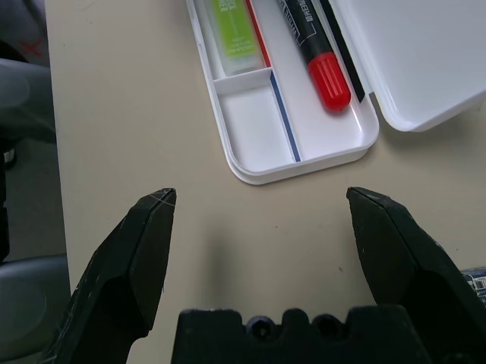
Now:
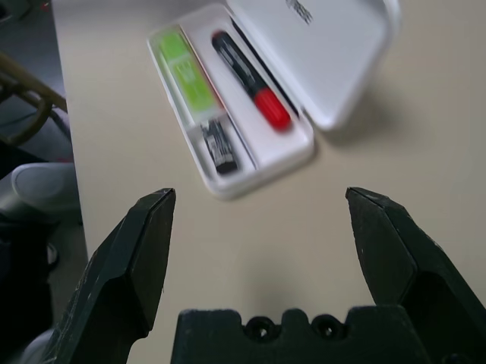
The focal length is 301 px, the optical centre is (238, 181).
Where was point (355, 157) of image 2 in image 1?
[414, 169]
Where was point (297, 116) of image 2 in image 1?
[359, 99]
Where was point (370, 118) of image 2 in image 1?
[442, 123]
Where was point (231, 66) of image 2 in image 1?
[288, 5]
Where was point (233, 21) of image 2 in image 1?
out of view
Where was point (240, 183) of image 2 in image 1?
[273, 171]
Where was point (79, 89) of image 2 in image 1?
out of view
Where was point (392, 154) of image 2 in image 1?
[459, 176]
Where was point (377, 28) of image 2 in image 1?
out of view
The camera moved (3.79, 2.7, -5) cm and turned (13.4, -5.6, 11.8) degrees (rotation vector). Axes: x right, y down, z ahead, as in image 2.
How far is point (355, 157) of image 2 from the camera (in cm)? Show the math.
Match in image 1: (414, 169)
Lens distortion: small
Corrected for the turn = (414, 169) rotated by (-13.4, 5.6, -11.8) degrees = (457, 199)
Disparity in x = 457 − 355 = 102 px
Pixels from centre = 457 − 238 = 219 px
Depth = (focal length × move right − pixels from centre × move ahead) ÷ disparity = (301 × 3.79 − 219 × (-5)) ÷ 102 = (1140.79 − (-1095)) ÷ 102 = 2235.79 ÷ 102 = 21.9 cm
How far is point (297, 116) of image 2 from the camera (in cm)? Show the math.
Match in image 1: (359, 99)
Lens distortion: small
Corrected for the turn = (359, 99) rotated by (-13.4, 5.6, -11.8) degrees = (376, 143)
Disparity in x = 376 − 297 = 79 px
Pixels from centre = 376 − 238 = 138 px
Depth = (focal length × move right − pixels from centre × move ahead) ÷ disparity = (301 × 3.79 − 138 × (-5)) ÷ 79 = (1140.79 − (-690)) ÷ 79 = 1830.79 ÷ 79 = 23.2 cm
